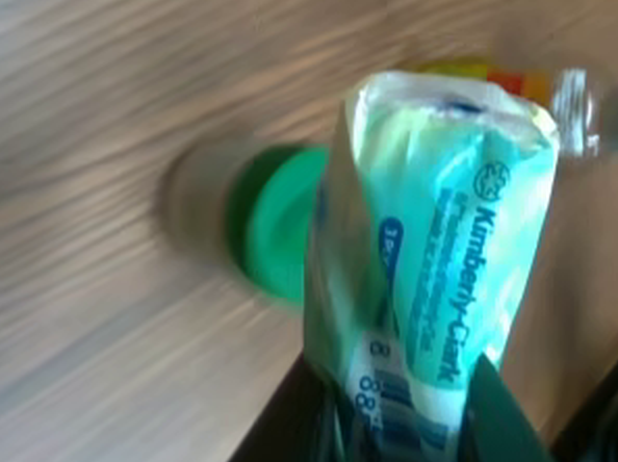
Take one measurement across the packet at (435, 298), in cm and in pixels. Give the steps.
Actual span ≈ 2.5 cm
Endpoints: (307, 267), (513, 318)
Span in pixels = √((513 − 307)² + (318 − 267)²) = 212 px
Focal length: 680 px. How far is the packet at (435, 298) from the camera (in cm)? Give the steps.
Distance from the camera = focal length × actual span ÷ span in pixels = 680 × 2.5 ÷ 212 = 8.0 cm
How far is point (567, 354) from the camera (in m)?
0.535
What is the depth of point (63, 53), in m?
0.280
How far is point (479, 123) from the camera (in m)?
0.074
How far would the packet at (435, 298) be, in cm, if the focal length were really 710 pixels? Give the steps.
Distance from the camera = focal length × actual span ÷ span in pixels = 710 × 2.5 ÷ 212 = 8.4 cm
